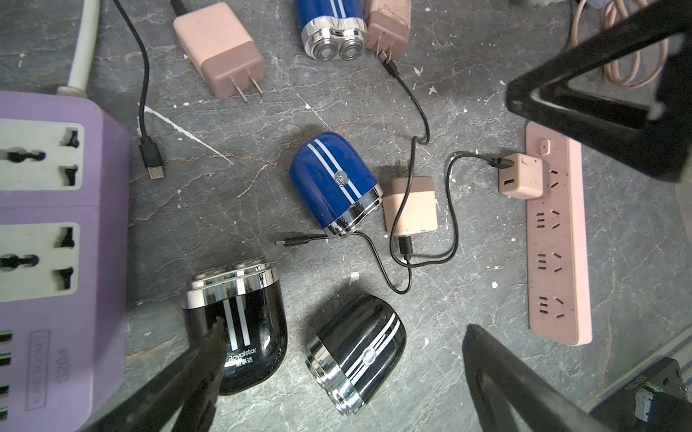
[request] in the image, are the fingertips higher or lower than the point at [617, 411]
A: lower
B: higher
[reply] B: higher
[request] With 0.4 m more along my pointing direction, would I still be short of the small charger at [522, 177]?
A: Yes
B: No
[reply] B: No
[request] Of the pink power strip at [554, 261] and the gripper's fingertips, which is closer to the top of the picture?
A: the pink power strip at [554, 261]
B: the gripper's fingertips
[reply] A: the pink power strip at [554, 261]
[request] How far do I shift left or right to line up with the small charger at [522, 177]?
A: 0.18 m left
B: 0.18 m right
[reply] B: 0.18 m right
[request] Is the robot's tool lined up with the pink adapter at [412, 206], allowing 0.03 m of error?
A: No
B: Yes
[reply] A: No
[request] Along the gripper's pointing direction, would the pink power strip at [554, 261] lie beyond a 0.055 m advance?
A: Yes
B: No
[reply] A: Yes
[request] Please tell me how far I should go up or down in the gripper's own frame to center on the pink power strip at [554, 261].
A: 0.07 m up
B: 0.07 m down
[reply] B: 0.07 m down
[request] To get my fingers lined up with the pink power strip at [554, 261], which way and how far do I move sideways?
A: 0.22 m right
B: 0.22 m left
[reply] A: 0.22 m right
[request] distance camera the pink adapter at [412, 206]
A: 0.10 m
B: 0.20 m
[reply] B: 0.20 m
